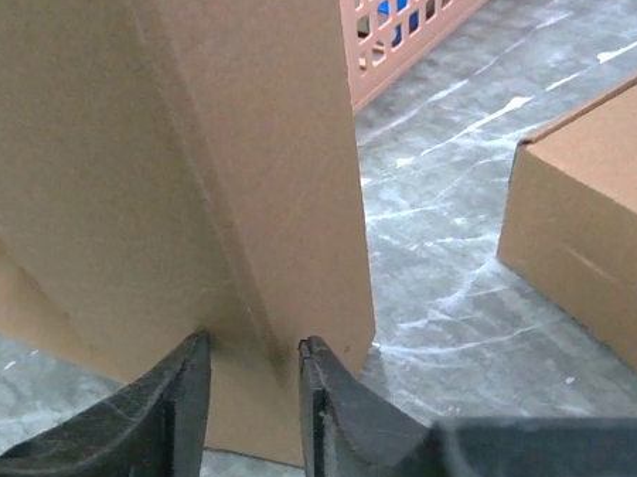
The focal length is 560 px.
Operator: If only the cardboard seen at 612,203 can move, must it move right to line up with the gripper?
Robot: no
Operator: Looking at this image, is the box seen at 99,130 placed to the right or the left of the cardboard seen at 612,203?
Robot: left
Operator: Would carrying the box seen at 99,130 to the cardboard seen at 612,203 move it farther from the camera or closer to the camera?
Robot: farther
